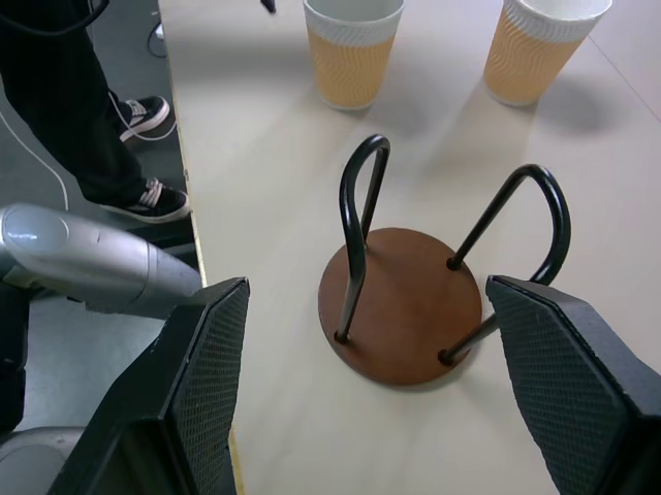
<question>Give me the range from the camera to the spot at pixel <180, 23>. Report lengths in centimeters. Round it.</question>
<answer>39 cm</answer>
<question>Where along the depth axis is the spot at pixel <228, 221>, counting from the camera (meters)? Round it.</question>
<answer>0.30 m</answer>
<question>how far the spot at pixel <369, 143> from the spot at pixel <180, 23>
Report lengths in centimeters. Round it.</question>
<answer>32 cm</answer>
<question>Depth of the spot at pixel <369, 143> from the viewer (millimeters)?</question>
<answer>164 mm</answer>
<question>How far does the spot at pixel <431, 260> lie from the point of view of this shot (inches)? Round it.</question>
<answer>11 in</answer>
